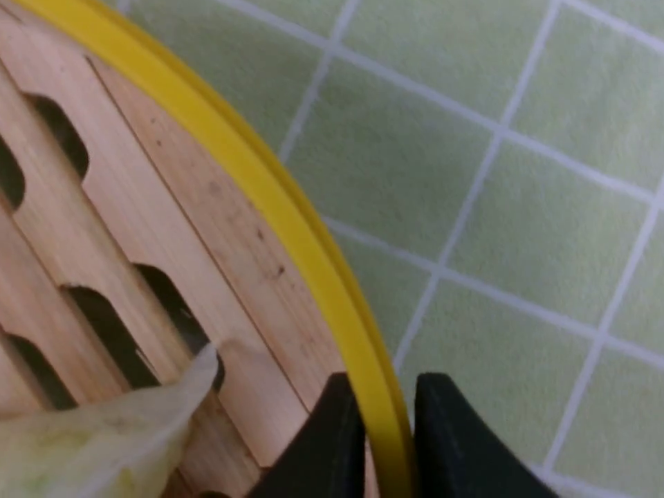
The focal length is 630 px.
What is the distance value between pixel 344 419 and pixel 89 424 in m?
0.054

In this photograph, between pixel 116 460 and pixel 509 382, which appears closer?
pixel 116 460

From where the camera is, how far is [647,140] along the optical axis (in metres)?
0.161

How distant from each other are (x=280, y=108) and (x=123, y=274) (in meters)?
0.056

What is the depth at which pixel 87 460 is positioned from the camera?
117mm

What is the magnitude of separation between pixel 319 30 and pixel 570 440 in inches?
4.85

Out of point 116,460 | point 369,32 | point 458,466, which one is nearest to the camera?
point 458,466

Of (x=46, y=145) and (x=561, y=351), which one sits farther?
(x=561, y=351)

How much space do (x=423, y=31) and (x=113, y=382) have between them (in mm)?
107

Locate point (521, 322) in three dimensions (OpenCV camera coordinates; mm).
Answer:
(49, 19, 160)

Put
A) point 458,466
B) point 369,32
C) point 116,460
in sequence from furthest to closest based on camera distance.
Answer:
1. point 369,32
2. point 116,460
3. point 458,466

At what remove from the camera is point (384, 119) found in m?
0.155

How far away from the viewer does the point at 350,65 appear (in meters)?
0.153

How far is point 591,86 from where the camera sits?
0.159 meters

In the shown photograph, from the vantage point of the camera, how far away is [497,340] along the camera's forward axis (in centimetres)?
16.0

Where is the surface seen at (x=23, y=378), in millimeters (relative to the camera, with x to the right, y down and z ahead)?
(-59, 25, 124)

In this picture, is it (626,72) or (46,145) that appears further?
(626,72)

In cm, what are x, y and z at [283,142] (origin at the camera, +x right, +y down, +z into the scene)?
(-1.2, -2.6, 15.3)

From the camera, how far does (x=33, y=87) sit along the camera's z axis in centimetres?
11.8

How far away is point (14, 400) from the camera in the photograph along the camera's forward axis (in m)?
0.125

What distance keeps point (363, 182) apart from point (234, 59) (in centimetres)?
4.2

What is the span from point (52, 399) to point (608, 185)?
139 millimetres

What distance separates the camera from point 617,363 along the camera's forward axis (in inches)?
6.43
